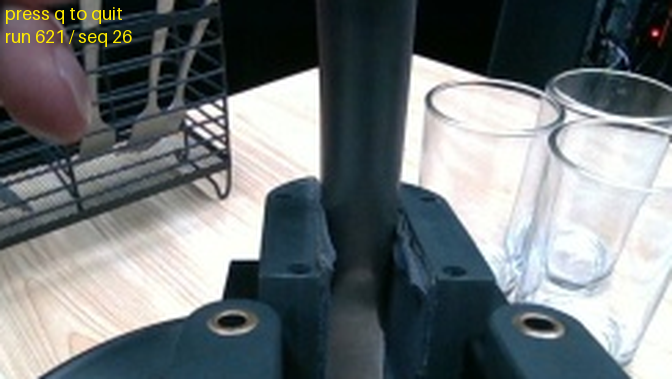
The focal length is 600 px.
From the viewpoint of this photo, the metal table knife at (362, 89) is 8.1cm away.
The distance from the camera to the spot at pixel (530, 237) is 27.5cm.
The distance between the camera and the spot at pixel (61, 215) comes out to 36.5cm.
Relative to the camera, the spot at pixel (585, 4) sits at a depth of 143.0cm.
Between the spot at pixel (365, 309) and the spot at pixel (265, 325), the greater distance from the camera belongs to the spot at pixel (365, 309).
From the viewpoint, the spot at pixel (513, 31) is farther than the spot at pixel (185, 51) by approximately 117.5cm.
